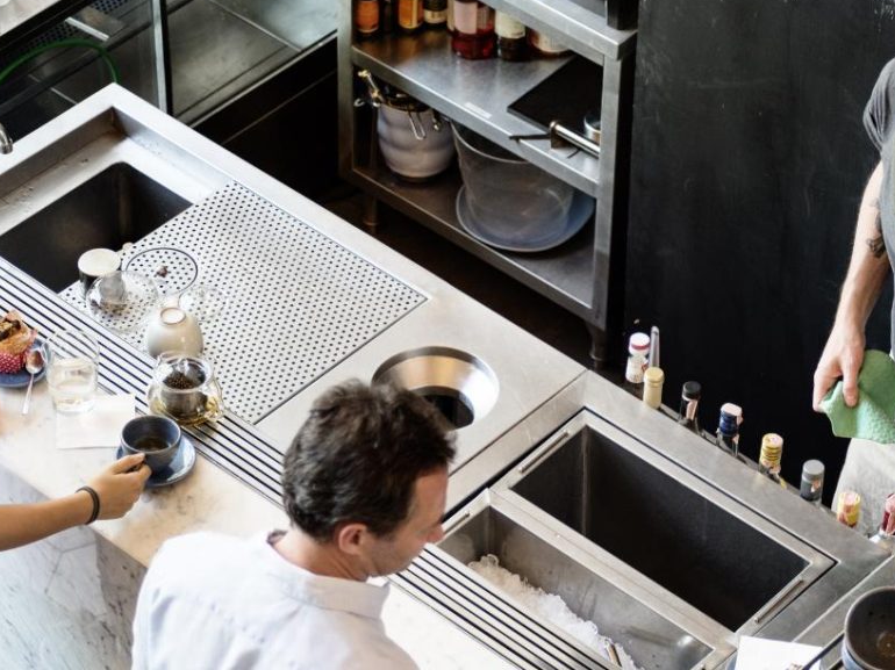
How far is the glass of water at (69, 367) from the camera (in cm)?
334.0
